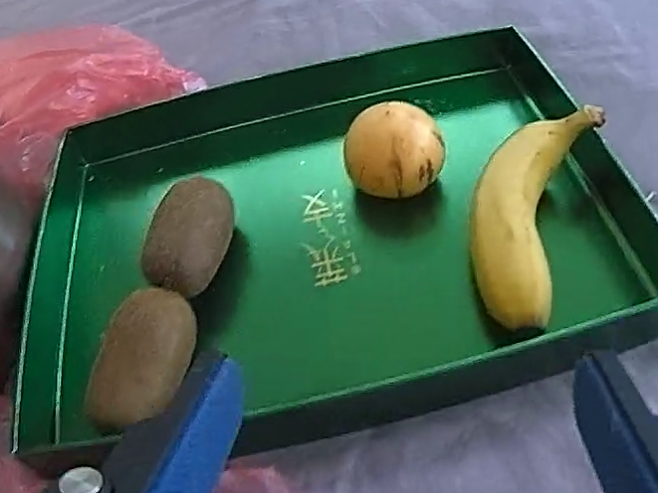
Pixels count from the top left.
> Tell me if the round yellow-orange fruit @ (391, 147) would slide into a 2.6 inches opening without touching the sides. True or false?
true
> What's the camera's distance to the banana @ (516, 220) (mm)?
269 millimeters
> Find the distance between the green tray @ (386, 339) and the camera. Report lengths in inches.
10.3 inches
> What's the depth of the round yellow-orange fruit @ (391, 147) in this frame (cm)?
30.1 centimeters
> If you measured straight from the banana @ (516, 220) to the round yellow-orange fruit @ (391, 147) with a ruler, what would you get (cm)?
7.3 centimeters
